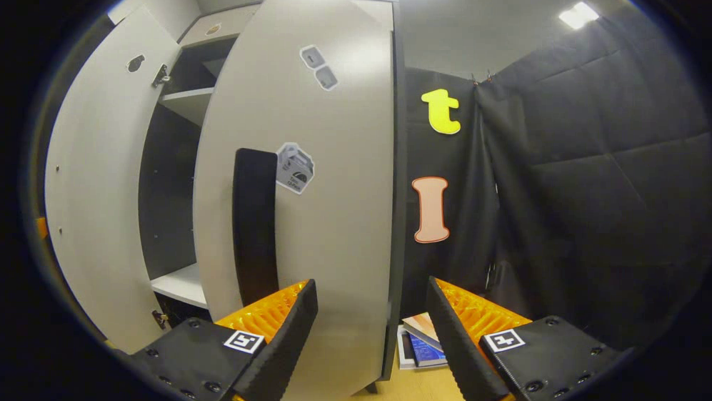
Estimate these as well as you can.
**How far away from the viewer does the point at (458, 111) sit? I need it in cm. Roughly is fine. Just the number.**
97

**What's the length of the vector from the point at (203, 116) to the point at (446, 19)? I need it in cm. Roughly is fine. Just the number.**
136

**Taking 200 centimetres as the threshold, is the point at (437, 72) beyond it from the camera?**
no

